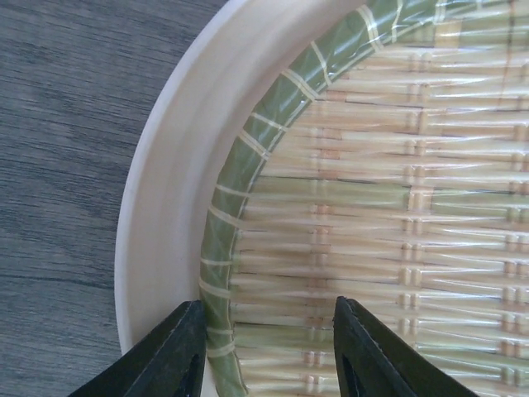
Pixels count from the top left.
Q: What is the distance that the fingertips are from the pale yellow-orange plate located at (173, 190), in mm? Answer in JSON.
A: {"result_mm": 46}
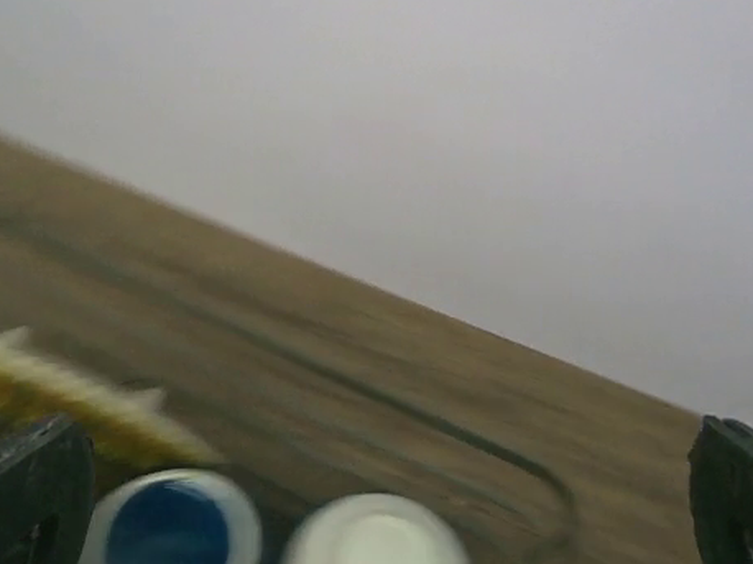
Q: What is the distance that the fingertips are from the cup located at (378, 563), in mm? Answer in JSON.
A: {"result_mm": 248}
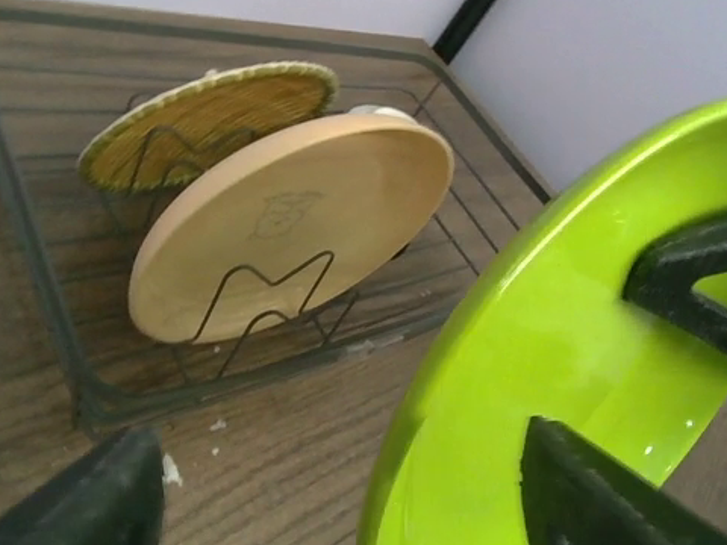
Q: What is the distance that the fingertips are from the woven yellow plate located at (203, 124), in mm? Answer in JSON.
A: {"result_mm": 313}
